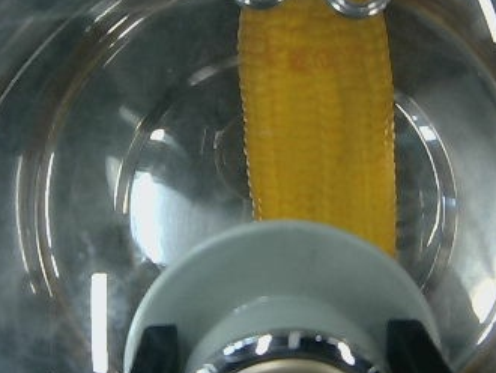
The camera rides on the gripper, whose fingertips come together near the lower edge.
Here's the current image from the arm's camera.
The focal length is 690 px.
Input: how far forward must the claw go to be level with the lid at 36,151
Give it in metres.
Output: 0.097m
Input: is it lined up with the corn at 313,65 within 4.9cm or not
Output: no
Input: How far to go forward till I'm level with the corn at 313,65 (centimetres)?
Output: 6.1cm
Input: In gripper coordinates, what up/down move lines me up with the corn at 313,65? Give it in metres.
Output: up: 0.065m
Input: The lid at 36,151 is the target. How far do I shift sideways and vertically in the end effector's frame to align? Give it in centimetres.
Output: left: 8.2cm, then up: 3.2cm
